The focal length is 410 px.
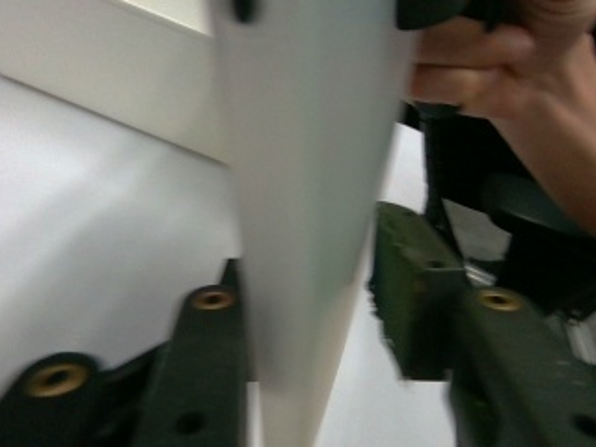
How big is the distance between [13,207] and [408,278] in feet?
0.78

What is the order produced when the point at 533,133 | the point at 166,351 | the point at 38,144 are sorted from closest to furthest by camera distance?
the point at 166,351 < the point at 533,133 < the point at 38,144

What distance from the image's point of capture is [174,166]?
0.989 ft

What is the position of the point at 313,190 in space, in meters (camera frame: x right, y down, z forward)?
(0.003, -0.006, 0.069)

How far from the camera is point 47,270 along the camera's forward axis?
20.8 cm

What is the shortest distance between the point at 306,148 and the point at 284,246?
0.02 m

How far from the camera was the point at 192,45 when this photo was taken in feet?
0.85

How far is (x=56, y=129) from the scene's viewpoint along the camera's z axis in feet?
0.95

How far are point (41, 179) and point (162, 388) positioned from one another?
0.25 metres

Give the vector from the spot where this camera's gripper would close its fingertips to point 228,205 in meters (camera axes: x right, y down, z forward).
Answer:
(-0.059, -0.020, 0.176)

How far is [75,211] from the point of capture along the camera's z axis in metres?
0.24

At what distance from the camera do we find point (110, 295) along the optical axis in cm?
21.0

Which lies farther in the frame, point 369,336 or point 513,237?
point 513,237

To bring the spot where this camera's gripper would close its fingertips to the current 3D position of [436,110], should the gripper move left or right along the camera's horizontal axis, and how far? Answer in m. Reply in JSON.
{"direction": "right", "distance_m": 0.055}

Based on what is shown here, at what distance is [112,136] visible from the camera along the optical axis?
303mm

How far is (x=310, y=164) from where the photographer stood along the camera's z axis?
6.6 cm

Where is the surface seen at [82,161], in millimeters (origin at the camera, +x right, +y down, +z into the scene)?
(-147, -43, 275)

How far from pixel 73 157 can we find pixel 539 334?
29.2 cm

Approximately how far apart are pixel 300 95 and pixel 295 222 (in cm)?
2.2

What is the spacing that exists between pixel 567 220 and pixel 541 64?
218 mm

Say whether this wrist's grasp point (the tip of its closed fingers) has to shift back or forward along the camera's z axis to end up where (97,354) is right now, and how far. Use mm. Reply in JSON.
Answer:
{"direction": "forward", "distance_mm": 73}

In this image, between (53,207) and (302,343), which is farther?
(53,207)

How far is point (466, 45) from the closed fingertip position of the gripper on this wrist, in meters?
0.10

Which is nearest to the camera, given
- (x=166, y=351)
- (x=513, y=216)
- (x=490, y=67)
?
(x=166, y=351)

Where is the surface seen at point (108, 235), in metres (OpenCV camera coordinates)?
(-0.111, 0.007, 0.237)

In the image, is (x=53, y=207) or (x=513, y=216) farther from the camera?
(x=513, y=216)

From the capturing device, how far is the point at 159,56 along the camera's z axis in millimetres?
268
